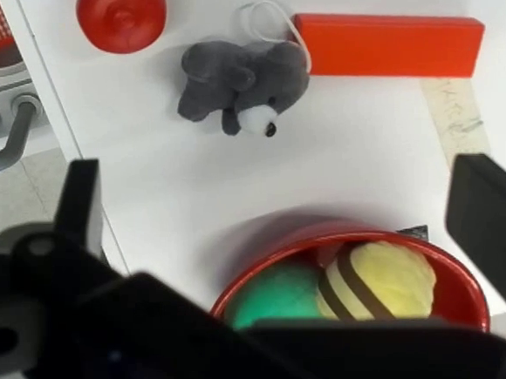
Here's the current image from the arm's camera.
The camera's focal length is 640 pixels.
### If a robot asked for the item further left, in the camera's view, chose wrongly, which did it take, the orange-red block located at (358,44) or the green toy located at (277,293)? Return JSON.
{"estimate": "the orange-red block"}

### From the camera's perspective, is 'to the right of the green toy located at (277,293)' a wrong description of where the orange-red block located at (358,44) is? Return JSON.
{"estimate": "no"}

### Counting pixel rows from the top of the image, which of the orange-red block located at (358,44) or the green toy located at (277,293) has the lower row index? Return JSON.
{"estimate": "the orange-red block"}

